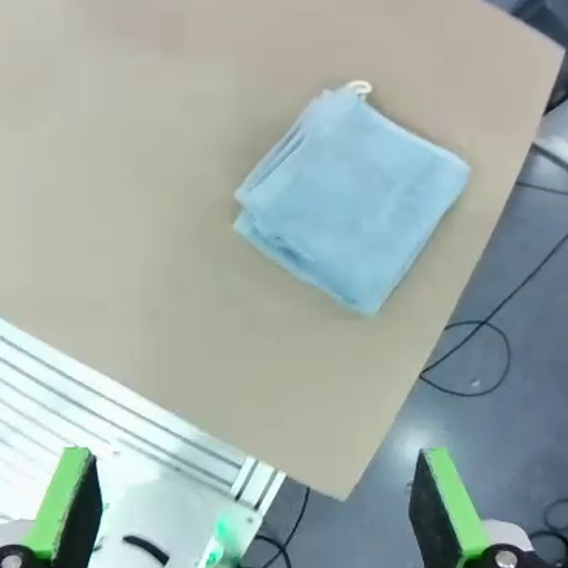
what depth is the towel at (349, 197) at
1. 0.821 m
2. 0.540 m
2. 0.540 m
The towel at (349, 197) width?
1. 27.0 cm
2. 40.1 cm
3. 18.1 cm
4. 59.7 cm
3. 18.1 cm
